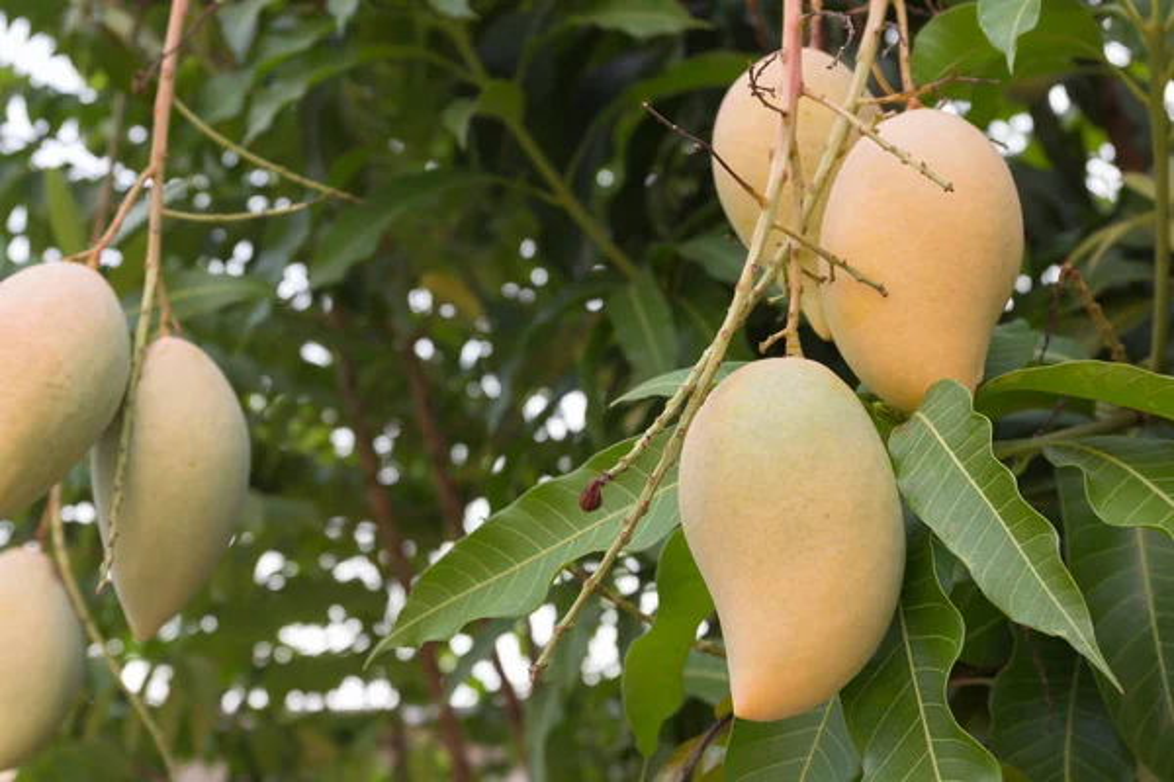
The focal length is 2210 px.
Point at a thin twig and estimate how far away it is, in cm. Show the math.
Location: (263, 161)
Opposite edges: (177, 110), (361, 202)
Size in pixels = √((361 - 177)² + (202 - 110)²) = 206 px
True size ≈ 9.9 cm
Depth = focal length · true size / size in pixels = 2210 · 9.9 / 206 = 106.2 cm
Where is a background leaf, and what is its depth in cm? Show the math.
Location: (531, 550)
Opposite edges: (374, 651), (676, 472)
Size in pixels = √((676 - 374)² + (651 - 472)²) = 351 px
True size ≈ 13.9 cm
Depth = focal length · true size / size in pixels = 2210 · 13.9 / 351 = 87.5 cm
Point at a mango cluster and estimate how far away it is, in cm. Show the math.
Location: (803, 419)
Opposite edges: (762, 718), (903, 114)
Size in pixels = √((903 - 762)² + (718 - 114)²) = 620 px
True size ≈ 21.9 cm
Depth = focal length · true size / size in pixels = 2210 · 21.9 / 620 = 78.1 cm
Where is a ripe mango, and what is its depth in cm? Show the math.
Location: (793, 530)
Opposite edges: (777, 358), (805, 710)
Size in pixels = √((805 - 777)² + (710 - 358)²) = 353 px
True size ≈ 12.2 cm
Depth = focal length · true size / size in pixels = 2210 · 12.2 / 353 = 76.4 cm
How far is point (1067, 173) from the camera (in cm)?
153.3
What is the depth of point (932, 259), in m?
0.815
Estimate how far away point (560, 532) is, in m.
0.871
